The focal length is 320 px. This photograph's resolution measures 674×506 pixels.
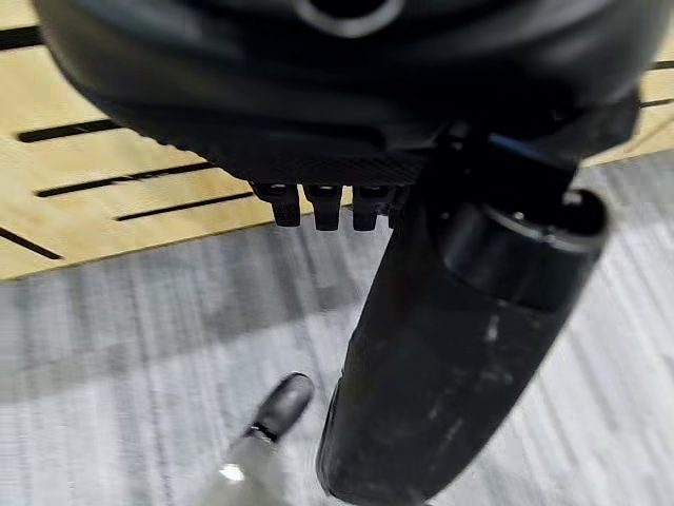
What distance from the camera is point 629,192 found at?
908 millimetres

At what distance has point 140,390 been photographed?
0.583 metres

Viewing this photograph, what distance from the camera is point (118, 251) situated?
1.791 feet

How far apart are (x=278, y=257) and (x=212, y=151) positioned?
63.5cm

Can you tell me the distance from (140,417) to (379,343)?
68.5 cm

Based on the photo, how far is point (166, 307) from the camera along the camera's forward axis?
2.060 ft

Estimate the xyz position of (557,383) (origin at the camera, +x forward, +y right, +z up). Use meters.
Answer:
(0.729, 0.462, -0.264)

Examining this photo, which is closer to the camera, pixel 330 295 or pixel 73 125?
pixel 73 125

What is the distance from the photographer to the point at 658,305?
826mm

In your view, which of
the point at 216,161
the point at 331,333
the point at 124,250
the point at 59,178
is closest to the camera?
the point at 216,161

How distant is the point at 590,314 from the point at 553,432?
29.7cm

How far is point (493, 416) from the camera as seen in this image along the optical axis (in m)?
0.064

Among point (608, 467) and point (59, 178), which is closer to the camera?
point (59, 178)

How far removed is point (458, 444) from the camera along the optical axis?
0.071m

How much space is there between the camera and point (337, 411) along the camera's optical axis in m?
0.083

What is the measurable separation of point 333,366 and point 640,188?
999 millimetres

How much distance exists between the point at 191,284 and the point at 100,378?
0.221 m

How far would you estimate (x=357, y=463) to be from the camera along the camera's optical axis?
0.273ft

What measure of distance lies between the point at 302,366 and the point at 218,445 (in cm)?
19.7

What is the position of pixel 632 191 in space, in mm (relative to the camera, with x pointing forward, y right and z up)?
(911, 792, 212)

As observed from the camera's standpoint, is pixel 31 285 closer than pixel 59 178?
No

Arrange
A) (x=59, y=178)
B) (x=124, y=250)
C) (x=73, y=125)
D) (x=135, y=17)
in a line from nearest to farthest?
1. (x=135, y=17)
2. (x=73, y=125)
3. (x=59, y=178)
4. (x=124, y=250)

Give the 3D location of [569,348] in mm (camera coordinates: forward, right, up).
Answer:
(756, 507, -192)
